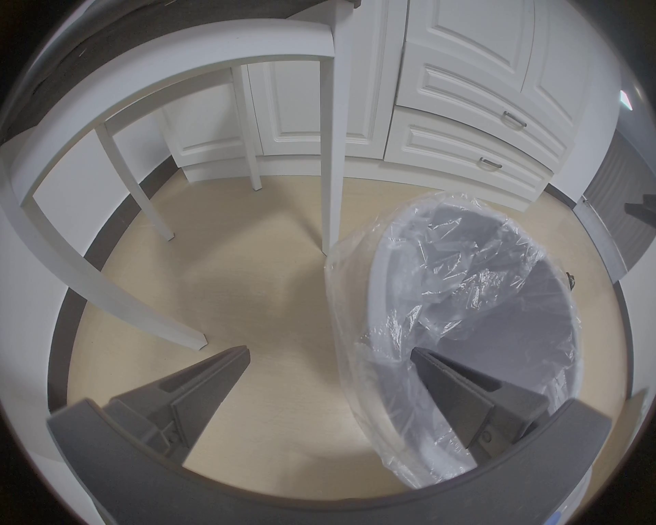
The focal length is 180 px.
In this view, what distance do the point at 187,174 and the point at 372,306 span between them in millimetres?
891

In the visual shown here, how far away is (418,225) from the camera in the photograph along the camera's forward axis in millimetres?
130

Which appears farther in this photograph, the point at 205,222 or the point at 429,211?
the point at 205,222

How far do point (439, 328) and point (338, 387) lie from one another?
0.185m

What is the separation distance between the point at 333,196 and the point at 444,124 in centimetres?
47.2

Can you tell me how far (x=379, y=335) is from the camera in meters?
0.082

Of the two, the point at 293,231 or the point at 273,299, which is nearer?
the point at 273,299

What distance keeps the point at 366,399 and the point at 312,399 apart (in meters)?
0.233

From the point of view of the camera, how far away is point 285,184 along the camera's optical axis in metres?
0.574

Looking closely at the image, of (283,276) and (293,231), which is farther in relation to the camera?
(293,231)

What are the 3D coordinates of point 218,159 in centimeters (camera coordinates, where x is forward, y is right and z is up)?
(53.0, -40.1, 38.3)

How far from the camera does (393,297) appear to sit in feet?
0.319

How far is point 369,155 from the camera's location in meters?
0.510

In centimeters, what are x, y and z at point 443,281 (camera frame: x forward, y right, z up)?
(15.8, 11.7, -1.8)

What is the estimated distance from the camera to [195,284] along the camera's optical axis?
356 millimetres

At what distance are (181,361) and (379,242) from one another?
16.17 inches

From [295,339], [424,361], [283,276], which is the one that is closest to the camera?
[424,361]

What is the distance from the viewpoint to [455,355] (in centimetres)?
19.7

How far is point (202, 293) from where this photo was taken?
1.129 ft

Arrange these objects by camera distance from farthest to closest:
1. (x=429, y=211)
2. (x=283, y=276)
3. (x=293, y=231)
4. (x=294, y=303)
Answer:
(x=293, y=231) → (x=283, y=276) → (x=294, y=303) → (x=429, y=211)

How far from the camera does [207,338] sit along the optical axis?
0.953 ft

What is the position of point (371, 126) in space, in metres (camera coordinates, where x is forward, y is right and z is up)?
(0.434, 0.129, 0.401)

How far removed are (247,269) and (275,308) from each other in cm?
12.1
